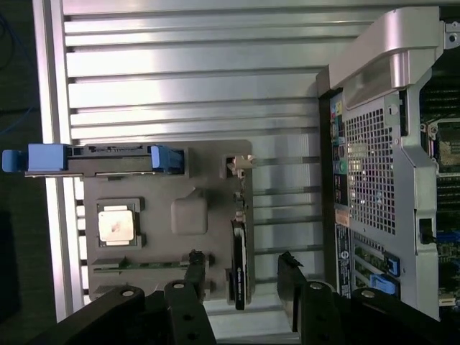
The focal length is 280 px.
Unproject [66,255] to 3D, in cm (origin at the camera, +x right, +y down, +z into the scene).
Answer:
(-21.6, 10.6, 37.1)

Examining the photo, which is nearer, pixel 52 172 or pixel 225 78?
pixel 52 172

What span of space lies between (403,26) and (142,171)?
22.3 centimetres

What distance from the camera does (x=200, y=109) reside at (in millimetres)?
372

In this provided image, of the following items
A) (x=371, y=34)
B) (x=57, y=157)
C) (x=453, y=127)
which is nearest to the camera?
(x=57, y=157)

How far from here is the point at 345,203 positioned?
33.2 cm

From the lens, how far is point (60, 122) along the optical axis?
364mm

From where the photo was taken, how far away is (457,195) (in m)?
0.36

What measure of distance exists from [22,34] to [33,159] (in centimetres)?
135.9

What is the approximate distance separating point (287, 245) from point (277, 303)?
8.0cm

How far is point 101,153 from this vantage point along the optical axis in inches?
8.48

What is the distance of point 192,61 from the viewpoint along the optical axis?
0.37 meters

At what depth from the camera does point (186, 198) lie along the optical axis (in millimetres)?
236

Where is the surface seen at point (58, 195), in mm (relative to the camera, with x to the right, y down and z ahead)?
(-223, 25, 367)

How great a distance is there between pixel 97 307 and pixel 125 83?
13.30 inches

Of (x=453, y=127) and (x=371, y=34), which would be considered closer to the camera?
(x=371, y=34)

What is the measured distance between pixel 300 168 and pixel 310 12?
0.677ft

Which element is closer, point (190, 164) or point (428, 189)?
point (428, 189)

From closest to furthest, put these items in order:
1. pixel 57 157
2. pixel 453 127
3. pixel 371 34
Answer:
pixel 57 157
pixel 371 34
pixel 453 127

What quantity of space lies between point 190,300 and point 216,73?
0.33 m

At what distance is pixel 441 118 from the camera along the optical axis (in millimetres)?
358

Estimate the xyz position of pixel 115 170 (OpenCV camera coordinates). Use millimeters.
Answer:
(-87, -4, 216)

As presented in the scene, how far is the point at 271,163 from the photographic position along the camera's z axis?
1.238 ft
